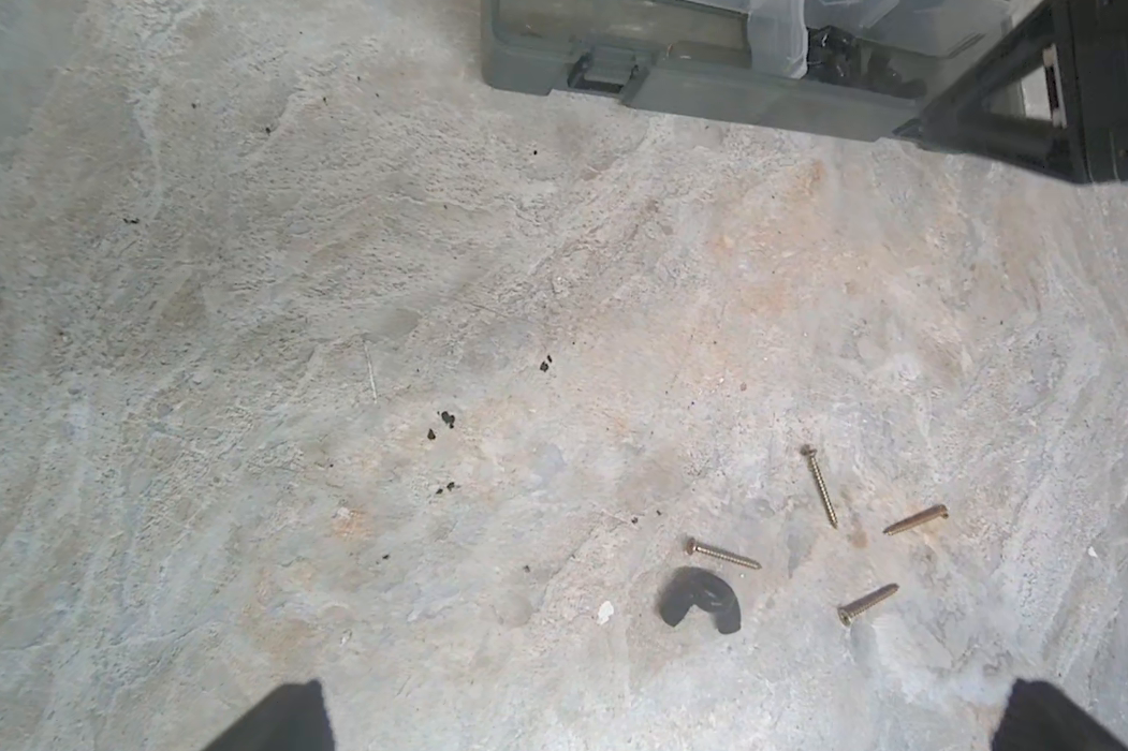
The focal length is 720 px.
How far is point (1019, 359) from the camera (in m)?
0.44
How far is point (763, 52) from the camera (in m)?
0.38
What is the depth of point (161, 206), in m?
0.27
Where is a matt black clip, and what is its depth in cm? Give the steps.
Location: (702, 593)
Opposite edges: (660, 592), (738, 604)
Apparent span = sqrt((738 - 660)^2 + (604 - 592)^2) = 79 px
Real span ≈ 3.5 cm
Distance from the camera = focal length * real span / apparent span = 720 * 3.5 / 79 = 31.9 cm
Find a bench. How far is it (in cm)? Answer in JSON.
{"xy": [229, 290], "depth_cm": 27.7}
